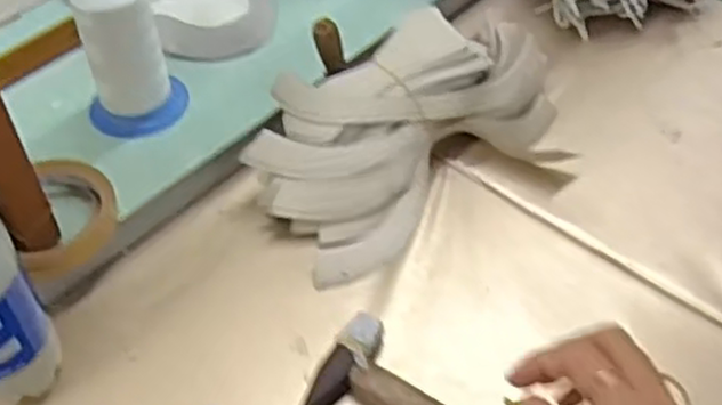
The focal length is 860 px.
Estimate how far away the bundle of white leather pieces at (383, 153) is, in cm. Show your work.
Edge pixels: (262, 208), (539, 47)
True size ≈ 25.3 cm
Size in the image = sqrt((539 - 262)^2 + (208 - 47)^2) = 320 px
Distance from the camera = focal length * true size / size in the image = 860 * 25.3 / 320 = 68.0 cm
